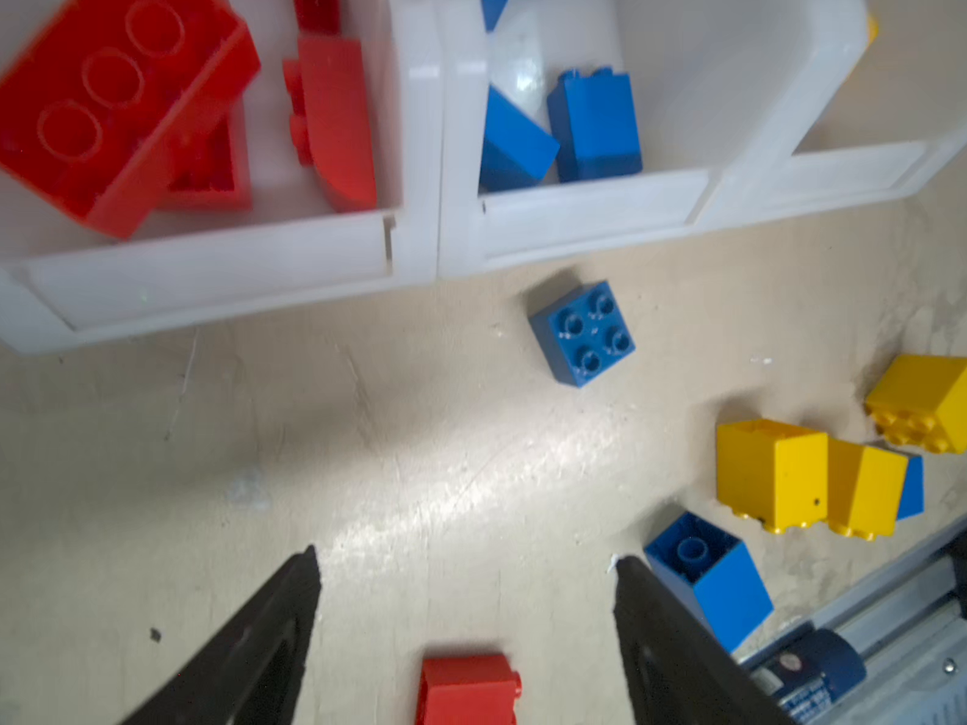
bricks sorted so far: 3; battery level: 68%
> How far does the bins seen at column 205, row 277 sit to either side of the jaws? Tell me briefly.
Looks like 0.072 m left.
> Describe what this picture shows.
Two dark gripper fingers reach over a pale surface scattered with red, blue and yellow toy bricks, with white bins holding red and blue bricks along the top.
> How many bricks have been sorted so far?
3 bricks
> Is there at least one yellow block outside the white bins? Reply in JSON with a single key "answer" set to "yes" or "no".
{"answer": "yes"}
